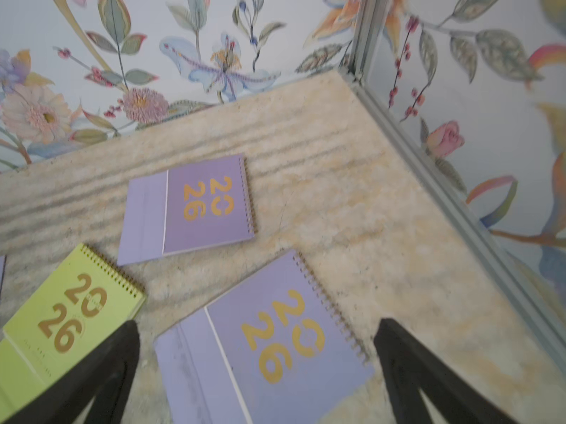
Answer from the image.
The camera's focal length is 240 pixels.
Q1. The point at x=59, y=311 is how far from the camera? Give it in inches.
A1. 12.1in

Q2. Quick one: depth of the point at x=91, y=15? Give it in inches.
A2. 12.5in

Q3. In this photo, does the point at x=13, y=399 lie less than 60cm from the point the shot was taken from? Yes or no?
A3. yes

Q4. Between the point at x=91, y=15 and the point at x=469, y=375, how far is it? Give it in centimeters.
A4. 65.7cm

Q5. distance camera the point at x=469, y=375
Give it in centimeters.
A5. 28.2cm

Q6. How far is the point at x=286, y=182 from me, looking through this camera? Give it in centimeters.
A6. 40.4cm

